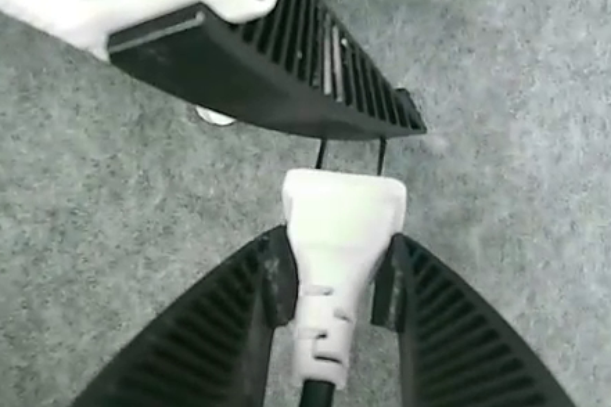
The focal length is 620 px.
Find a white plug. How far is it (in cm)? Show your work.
Location: (344, 218)
Endpoints: (324, 379), (347, 174)
Span in the image = √((347 - 324)² + (379 - 174)²) = 206 px
Physical span ≈ 3.8 cm
Depth = focal length · physical span / span in the image = 620 · 3.8 / 206 = 11.4 cm
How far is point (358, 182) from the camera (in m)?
0.119
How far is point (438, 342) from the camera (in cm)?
9.6
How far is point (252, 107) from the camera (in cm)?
10.8
